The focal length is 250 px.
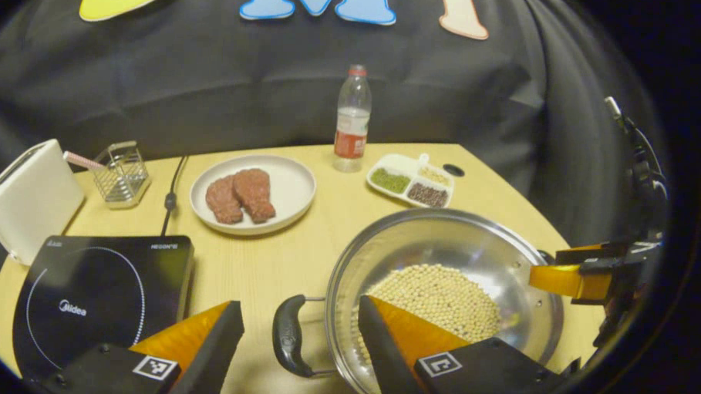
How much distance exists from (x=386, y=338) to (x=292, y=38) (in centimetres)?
53.3

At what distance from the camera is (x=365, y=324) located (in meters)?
0.134

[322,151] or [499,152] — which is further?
[499,152]

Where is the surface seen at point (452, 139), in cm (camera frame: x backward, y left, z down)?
(-67.8, -31.3, -18.7)

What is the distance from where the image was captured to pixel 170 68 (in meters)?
0.326

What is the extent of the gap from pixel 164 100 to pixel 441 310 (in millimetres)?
631

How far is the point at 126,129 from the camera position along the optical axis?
0.360 metres

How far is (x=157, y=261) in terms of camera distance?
0.192 m

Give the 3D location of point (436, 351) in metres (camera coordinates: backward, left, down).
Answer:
(-0.084, -0.043, 0.076)

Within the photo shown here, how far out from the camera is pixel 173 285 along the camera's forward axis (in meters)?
0.176

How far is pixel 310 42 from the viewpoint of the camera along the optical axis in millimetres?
402

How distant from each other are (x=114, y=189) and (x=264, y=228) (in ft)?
1.079

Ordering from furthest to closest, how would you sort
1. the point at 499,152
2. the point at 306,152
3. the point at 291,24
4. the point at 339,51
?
the point at 499,152 → the point at 306,152 → the point at 339,51 → the point at 291,24

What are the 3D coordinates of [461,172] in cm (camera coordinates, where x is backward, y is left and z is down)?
(-55.2, -27.2, -6.5)

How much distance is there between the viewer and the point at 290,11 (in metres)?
0.341

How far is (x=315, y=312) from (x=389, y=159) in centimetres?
37.8

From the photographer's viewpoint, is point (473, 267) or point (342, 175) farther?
point (342, 175)

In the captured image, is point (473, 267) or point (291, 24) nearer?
point (473, 267)

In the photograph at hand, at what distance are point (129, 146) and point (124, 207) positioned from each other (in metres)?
0.142

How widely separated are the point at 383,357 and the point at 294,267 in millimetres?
219

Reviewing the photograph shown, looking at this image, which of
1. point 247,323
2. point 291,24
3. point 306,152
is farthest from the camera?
point 306,152

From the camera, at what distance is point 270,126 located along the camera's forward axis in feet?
1.659

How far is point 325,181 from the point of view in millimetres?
456
